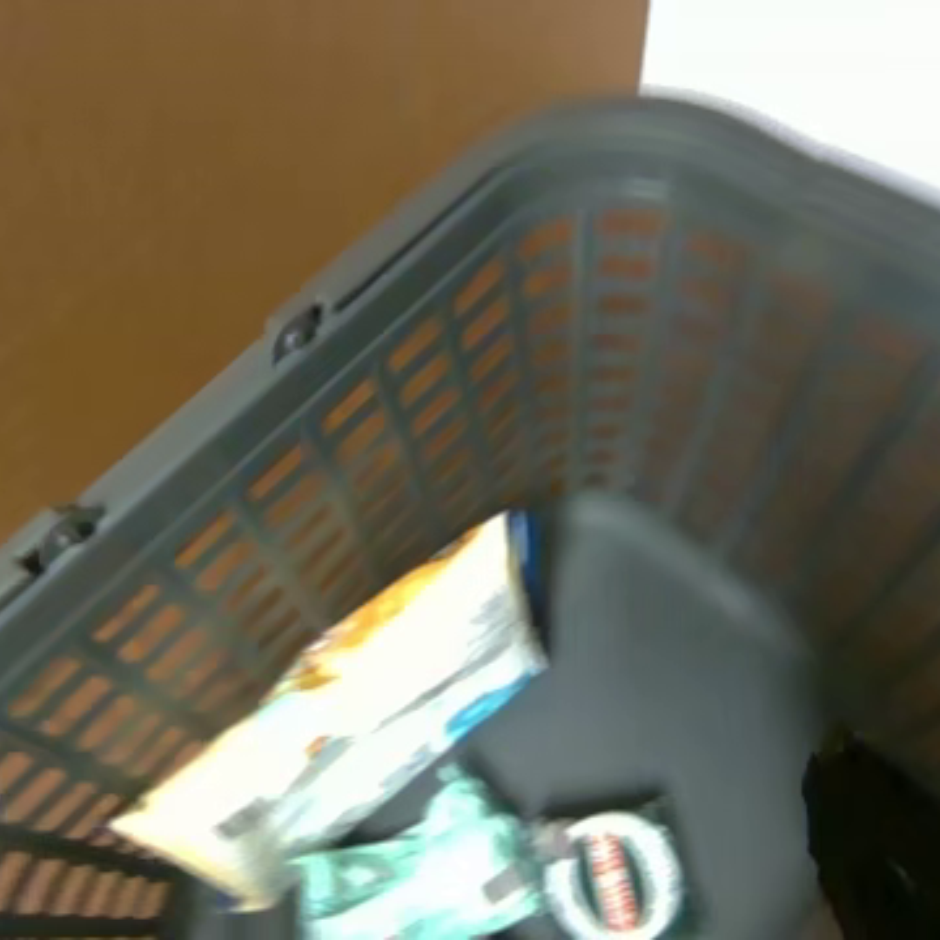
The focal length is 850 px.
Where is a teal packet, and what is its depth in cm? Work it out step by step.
Pixel: (439, 883)
Edges: (297, 874), (530, 841)
Size in pixels = sqrt((530 - 297)^2 + (874 - 841)^2) = 235 px
Actual size: about 11.5 cm
Distance from the camera = focal length * actual size / size in pixels = 850 * 11.5 / 235 = 41.6 cm
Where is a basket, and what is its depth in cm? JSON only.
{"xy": [857, 416], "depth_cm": 33.7}
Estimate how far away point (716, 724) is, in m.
0.439
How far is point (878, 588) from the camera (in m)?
0.384
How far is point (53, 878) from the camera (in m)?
0.349
